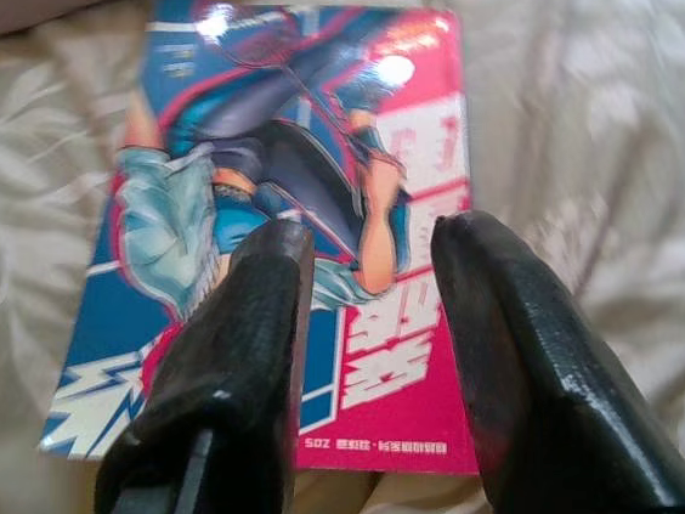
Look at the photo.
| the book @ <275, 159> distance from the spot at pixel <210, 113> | 3.7 cm |
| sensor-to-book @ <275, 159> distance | 20.2 cm |
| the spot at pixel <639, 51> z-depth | 22.1 cm |
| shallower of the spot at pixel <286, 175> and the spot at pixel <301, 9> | the spot at pixel <286, 175> |
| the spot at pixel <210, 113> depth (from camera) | 21.1 cm |
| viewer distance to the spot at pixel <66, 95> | 23.4 cm |
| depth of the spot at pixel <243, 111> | 21.2 cm |
